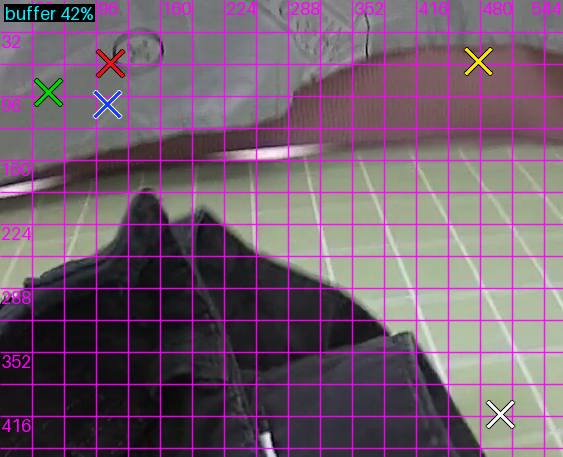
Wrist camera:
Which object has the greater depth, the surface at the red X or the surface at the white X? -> the surface at the red X
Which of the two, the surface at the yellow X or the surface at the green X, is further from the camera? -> the surface at the yellow X
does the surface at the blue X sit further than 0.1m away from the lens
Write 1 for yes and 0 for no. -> 1
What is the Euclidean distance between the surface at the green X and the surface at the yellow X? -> approximately 0.300m
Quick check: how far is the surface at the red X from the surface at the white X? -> approximately 0.281m
